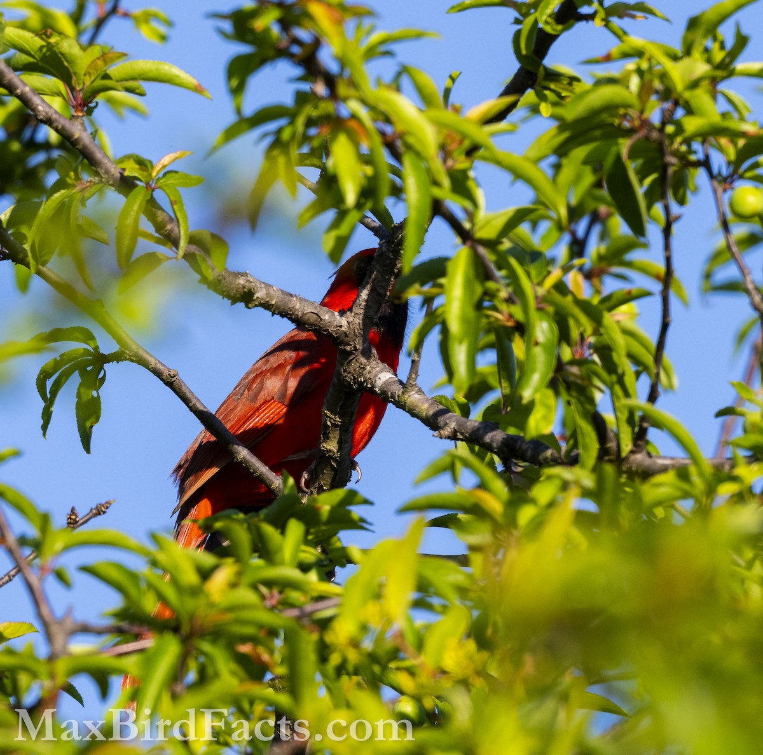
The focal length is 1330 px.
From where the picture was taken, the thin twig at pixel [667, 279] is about 0.535 metres away.
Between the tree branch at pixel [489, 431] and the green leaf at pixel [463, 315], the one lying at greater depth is the tree branch.
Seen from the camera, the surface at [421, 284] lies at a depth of 0.530 metres.
